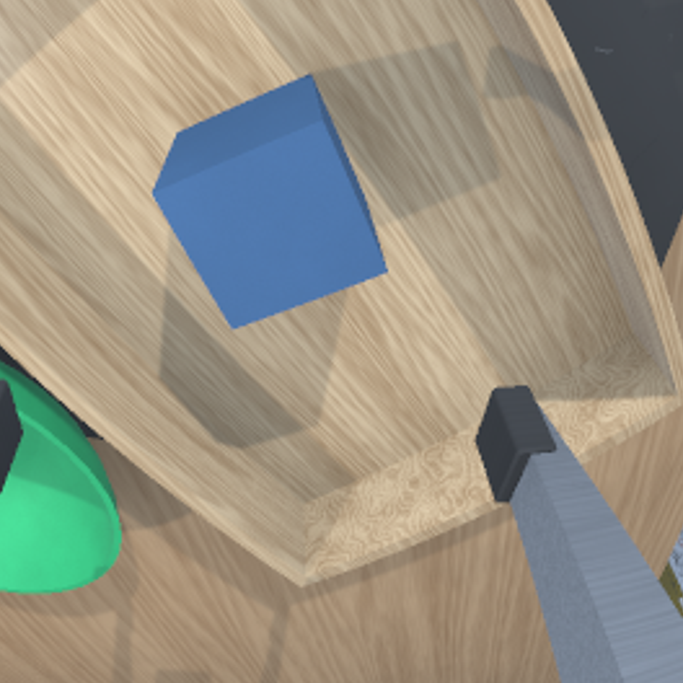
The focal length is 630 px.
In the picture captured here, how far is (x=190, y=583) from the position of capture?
0.344 meters

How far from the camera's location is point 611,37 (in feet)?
0.570

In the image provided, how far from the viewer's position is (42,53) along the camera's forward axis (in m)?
0.156

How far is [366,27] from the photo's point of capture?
0.535ft

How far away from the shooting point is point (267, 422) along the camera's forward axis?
0.256 m

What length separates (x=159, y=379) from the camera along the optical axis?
0.768ft

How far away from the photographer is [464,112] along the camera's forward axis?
0.598ft

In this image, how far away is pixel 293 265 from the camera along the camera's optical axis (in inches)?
6.23

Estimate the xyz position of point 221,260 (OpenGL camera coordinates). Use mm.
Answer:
(-30, 20, -155)

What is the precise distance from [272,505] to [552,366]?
131mm

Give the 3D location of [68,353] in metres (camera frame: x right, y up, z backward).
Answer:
(-0.088, -0.006, -0.191)
